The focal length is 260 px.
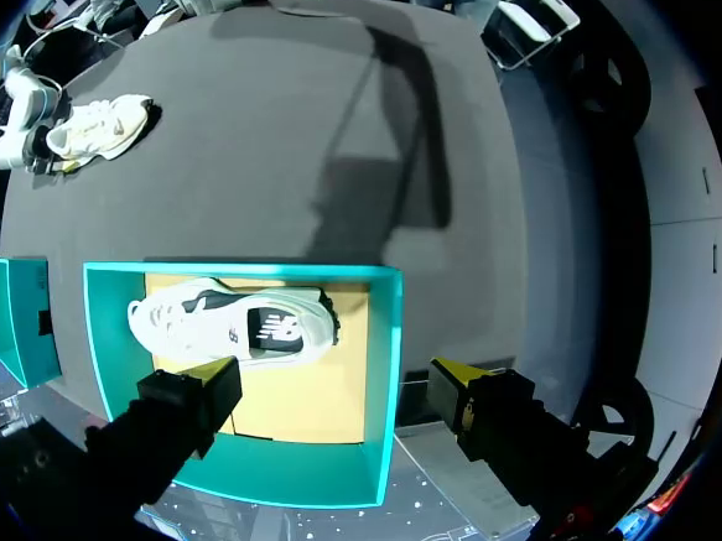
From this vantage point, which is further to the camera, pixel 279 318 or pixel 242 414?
pixel 242 414

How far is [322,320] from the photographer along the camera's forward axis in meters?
0.260

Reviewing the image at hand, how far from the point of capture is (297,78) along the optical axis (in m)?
0.344

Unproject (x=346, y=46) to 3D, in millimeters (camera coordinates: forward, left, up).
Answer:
(352, 20, 413)

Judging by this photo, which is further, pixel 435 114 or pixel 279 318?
pixel 435 114

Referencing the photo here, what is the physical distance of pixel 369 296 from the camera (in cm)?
35.7

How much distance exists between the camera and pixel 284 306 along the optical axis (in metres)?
0.257

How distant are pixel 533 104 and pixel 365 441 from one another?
1.943 metres

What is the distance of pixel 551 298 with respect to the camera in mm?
1161

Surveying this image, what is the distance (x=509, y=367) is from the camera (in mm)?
399

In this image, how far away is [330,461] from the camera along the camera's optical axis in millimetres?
310

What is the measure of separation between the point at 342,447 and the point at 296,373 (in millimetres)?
148

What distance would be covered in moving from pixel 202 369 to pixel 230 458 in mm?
329

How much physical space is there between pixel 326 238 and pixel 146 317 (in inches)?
10.70

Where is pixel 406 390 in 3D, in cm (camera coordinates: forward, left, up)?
(37.2, -7.2, -18.5)

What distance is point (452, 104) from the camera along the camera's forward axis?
0.378 m
